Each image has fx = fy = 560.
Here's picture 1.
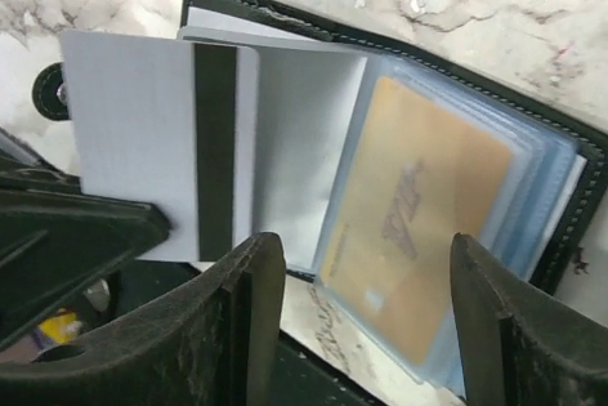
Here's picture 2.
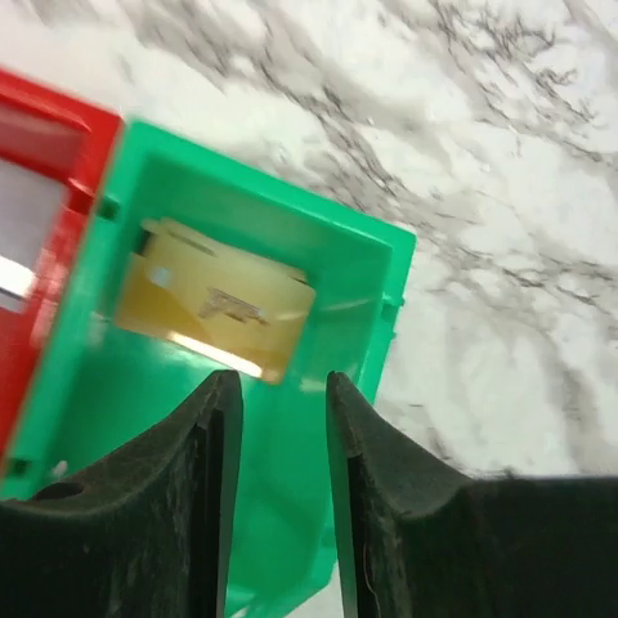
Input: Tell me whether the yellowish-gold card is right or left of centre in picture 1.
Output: Right.
